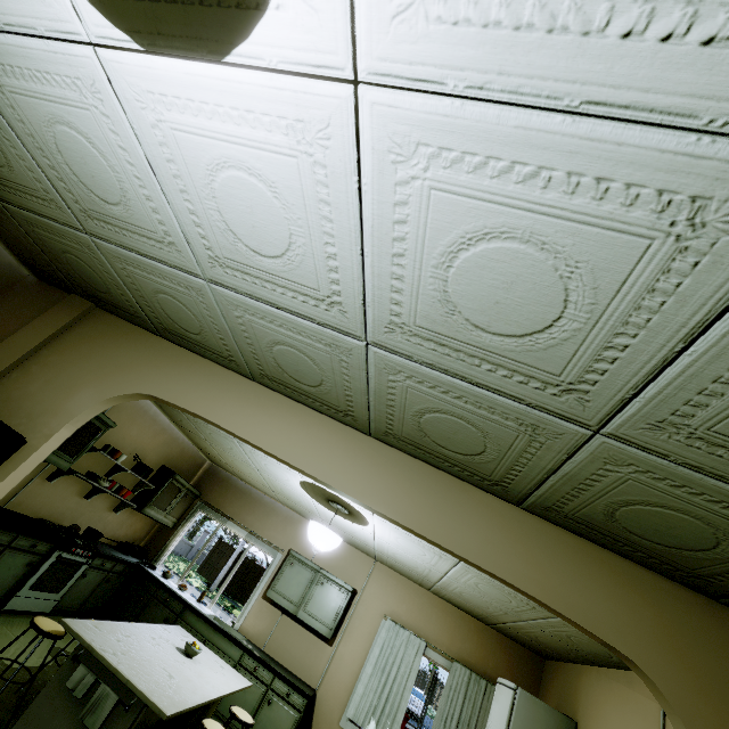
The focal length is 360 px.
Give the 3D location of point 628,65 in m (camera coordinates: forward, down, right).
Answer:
(0.66, -0.54, 0.48)

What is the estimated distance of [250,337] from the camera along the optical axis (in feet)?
7.43

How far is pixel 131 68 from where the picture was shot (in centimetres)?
120

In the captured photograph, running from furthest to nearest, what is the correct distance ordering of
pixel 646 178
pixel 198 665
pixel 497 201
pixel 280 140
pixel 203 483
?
1. pixel 203 483
2. pixel 198 665
3. pixel 280 140
4. pixel 497 201
5. pixel 646 178

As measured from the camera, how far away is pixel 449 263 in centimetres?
116

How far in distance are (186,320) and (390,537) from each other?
3.48 m

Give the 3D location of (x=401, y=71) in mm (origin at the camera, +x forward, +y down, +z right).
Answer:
(840, -676, 85)

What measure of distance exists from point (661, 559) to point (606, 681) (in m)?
3.43

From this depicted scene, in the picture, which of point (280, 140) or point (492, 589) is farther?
point (492, 589)

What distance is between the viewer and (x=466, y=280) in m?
1.18

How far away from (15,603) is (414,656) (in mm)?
5272

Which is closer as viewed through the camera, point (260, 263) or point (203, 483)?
point (260, 263)

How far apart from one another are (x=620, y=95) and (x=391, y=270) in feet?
2.44

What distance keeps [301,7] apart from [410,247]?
64cm

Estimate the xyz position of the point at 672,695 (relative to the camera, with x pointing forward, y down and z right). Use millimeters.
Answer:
(1684, 1528, 1423)

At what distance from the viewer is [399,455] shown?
2.42 meters

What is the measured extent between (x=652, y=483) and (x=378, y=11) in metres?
1.80

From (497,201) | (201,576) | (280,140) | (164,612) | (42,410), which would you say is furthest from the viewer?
(201,576)

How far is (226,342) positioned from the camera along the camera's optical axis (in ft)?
8.21

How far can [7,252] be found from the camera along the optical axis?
346 centimetres

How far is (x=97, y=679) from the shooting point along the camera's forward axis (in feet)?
8.56

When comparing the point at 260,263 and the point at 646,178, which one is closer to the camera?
the point at 646,178

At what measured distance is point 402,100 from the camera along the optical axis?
0.88 metres
